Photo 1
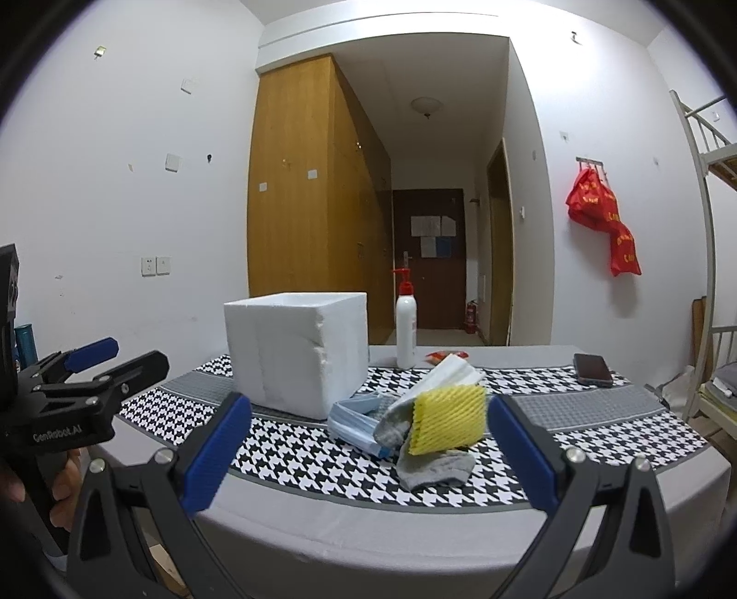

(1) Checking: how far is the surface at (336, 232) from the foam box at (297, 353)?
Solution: 1.48 metres
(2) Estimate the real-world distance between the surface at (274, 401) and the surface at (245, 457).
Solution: 0.12 metres
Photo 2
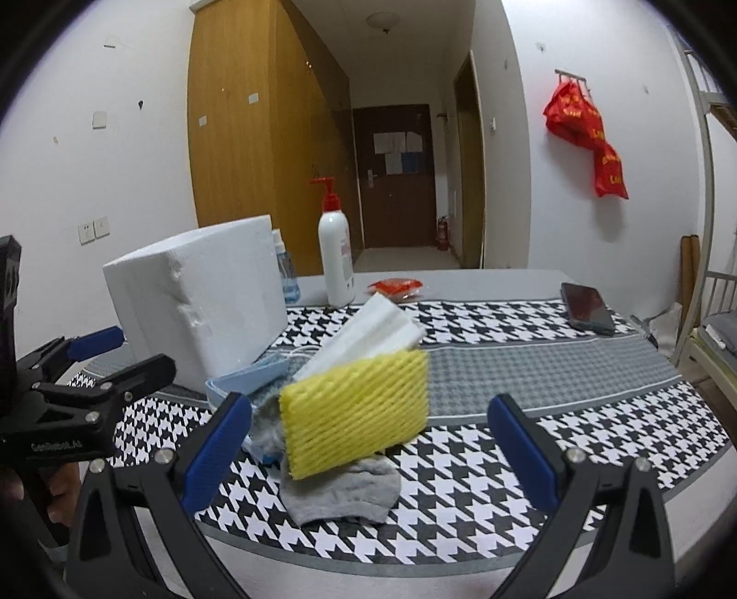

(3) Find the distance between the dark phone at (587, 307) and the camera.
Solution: 0.34 metres
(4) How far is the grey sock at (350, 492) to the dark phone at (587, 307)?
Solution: 0.41 metres
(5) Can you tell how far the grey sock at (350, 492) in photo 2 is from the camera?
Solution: 0.15 metres
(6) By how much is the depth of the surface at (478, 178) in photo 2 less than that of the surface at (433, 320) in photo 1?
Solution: 1.69 metres
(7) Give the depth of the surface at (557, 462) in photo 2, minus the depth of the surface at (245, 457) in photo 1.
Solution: -0.22 metres
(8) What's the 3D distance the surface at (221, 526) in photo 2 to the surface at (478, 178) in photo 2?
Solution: 2.89 metres
